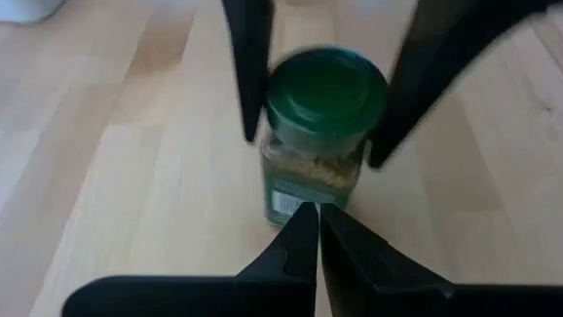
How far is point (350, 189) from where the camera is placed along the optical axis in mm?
132

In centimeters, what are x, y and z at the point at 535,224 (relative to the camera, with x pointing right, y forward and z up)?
(15.7, 19.3, -4.1)

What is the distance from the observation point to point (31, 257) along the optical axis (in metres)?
0.189

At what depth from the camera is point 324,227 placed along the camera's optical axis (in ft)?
0.289

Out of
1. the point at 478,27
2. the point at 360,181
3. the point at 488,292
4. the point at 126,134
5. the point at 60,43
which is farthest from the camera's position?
the point at 60,43

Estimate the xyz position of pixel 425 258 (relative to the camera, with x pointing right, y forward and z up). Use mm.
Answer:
(84, 183, -59)

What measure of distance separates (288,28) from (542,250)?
0.263m

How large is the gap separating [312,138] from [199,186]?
0.129 meters

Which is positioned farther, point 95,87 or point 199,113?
point 95,87

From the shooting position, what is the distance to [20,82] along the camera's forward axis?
0.276m

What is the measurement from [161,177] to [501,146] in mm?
243

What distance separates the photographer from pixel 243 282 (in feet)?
0.112

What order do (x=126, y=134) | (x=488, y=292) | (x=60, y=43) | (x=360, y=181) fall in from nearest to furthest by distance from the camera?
1. (x=488, y=292)
2. (x=360, y=181)
3. (x=126, y=134)
4. (x=60, y=43)

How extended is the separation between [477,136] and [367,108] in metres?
0.170

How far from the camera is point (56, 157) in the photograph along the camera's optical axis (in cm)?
23.0

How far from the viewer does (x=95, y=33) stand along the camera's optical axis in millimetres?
312

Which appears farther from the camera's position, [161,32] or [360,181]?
[161,32]

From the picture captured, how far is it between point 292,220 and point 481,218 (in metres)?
0.164

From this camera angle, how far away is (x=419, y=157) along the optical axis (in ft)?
0.730

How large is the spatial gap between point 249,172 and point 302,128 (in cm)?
11.9

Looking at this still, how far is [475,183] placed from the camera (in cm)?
20.9

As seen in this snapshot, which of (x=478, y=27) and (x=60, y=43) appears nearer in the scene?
(x=478, y=27)

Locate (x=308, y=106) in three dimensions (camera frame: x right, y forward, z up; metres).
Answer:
(0.009, 0.106, 0.017)
